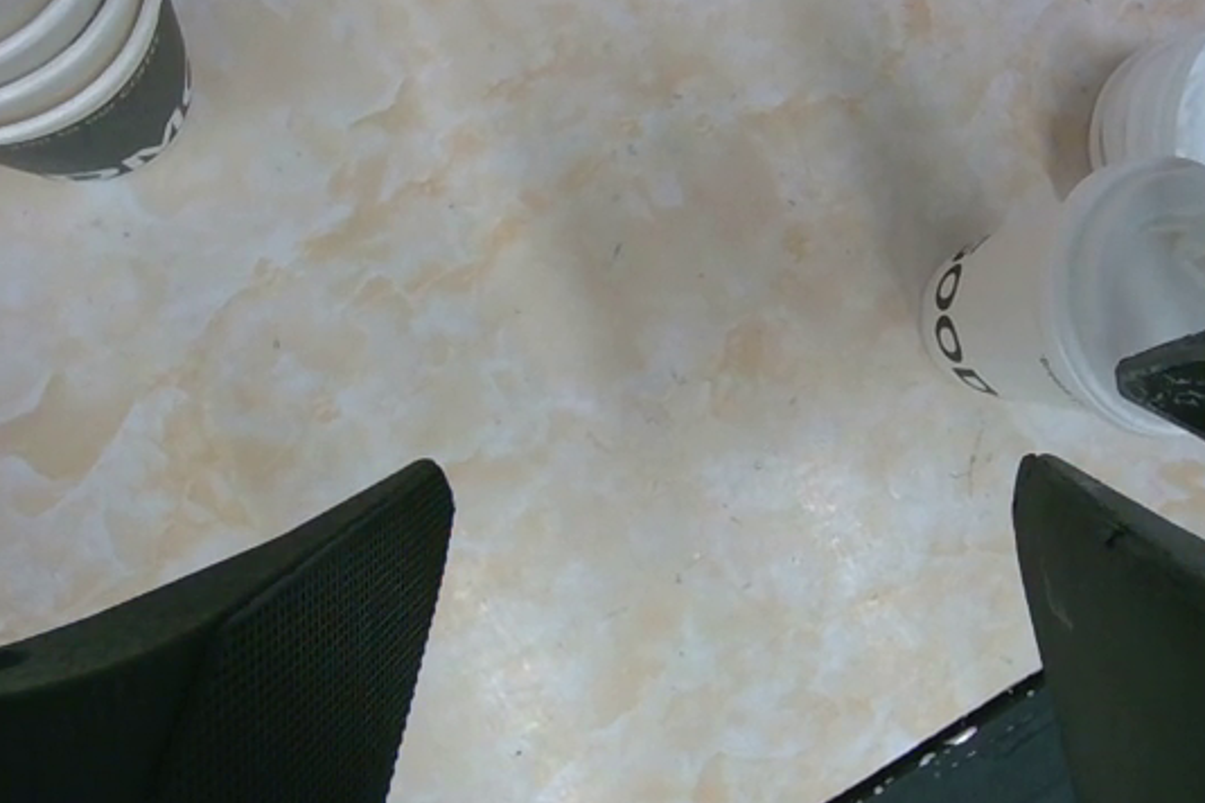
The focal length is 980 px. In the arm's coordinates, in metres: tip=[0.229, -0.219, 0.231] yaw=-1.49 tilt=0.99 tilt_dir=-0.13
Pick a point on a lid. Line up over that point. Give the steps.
Lid: pixel (1176, 262)
Spot straight below the gripper: (544, 457)
Gap right in the image ~ 0.177 m
Gap up in the image ~ 0.063 m
Image right, in the arm's axes = (cos(yaw), sin(yaw)) = (cos(-1.49), sin(-1.49)) = (0.081, -0.997)
Image up, in the arm's axes = (-sin(yaw), cos(yaw)) = (0.997, 0.081)
Move = gap right * image right + gap up * image up = 0.177 * (0.081, -0.997) + 0.063 * (0.997, 0.081) = (0.077, -0.171) m
Target = tip + move = (0.229, -0.219) + (0.077, -0.171) = (0.306, -0.390) m
Distance to move = sqrt(0.077**2 + (-0.171)**2) = 0.188 m
Lined up already (within 0.02 m)? 0.188 >= 0.02, so no
